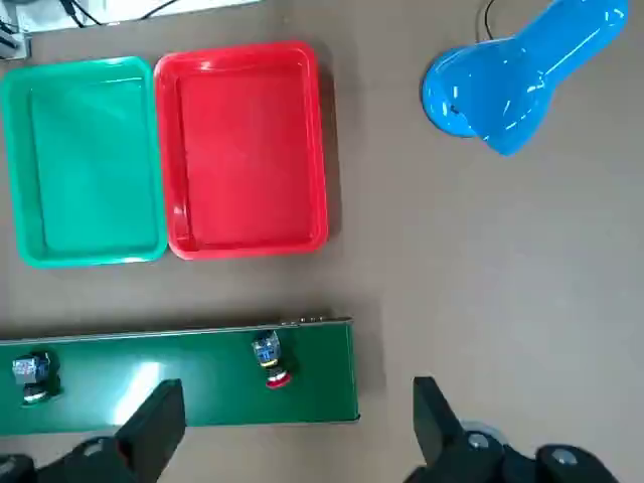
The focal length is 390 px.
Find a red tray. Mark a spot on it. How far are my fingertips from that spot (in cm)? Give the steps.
Where the fingertips would meet: pixel (301, 379), depth ~ 15.6 cm
Red tray: pixel (239, 126), depth ~ 64.4 cm
Ahead = object depth - fingertip depth = 64.4 - 15.6 = 48.8 cm
Right of the fingertips ~ -12.9 cm
Down from the fingertips ~ -24.9 cm
Straight-line distance = sqrt(ahead**2 + right**2 + down**2) = sqrt(48.8**2 + (-12.9)**2 + (-24.9)**2) = 56.3 cm
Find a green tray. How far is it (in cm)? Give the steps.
Pixel: (78, 118)
Edge pixels: (74, 62), (92, 263)
Size in the image = sqrt((92 - 74)**2 + (263 - 62)**2) = 202 px
Real size ~ 32.9 cm
Depth = focal length * real size / size in the image = 390 * 32.9 / 202 = 63.5 cm
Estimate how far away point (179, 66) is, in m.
0.626
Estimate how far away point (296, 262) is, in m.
0.654
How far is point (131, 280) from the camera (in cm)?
67.6
